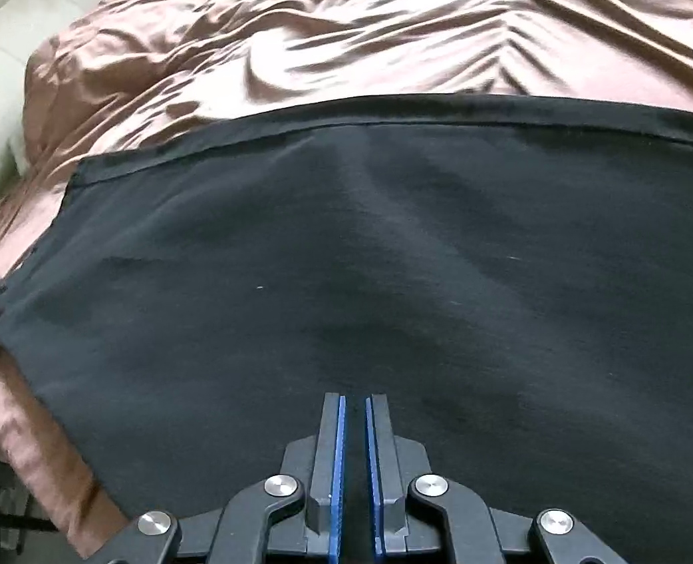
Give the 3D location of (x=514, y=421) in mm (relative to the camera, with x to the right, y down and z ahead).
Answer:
(56, 46, 127)

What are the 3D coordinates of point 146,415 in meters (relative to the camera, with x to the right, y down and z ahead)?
(-0.095, 0.062, 0.176)

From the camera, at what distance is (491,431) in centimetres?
12.9

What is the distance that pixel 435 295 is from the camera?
167mm

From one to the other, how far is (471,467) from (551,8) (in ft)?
1.195

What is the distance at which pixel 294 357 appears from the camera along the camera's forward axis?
0.583 feet

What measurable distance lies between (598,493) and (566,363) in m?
0.047

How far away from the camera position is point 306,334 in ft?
0.602

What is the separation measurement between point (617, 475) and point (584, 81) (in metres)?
0.230

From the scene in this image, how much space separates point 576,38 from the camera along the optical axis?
0.245 m

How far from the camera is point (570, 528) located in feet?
0.196

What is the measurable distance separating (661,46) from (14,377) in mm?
570

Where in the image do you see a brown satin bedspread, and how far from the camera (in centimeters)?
(423,7), 33.7 centimeters

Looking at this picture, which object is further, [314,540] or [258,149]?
[258,149]

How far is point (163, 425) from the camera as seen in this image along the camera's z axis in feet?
0.560

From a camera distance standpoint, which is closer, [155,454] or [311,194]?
[155,454]

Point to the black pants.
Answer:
(423,266)

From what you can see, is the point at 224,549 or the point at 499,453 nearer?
the point at 224,549

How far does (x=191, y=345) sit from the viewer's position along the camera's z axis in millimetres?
200
